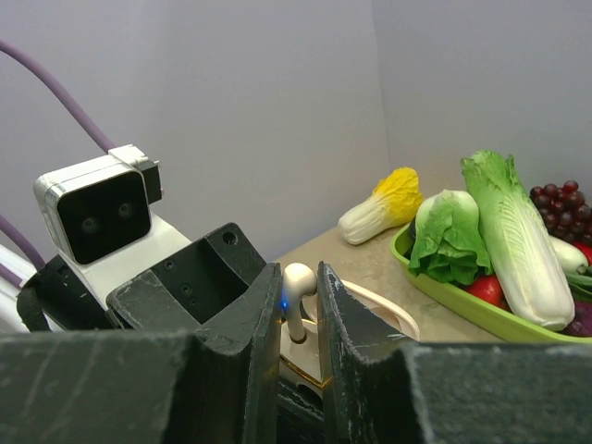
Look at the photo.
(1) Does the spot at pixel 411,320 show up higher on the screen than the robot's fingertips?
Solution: nope
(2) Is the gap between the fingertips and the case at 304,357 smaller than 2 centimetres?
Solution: nope
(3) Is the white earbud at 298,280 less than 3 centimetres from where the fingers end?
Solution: yep
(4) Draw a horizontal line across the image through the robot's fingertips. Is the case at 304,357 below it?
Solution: yep
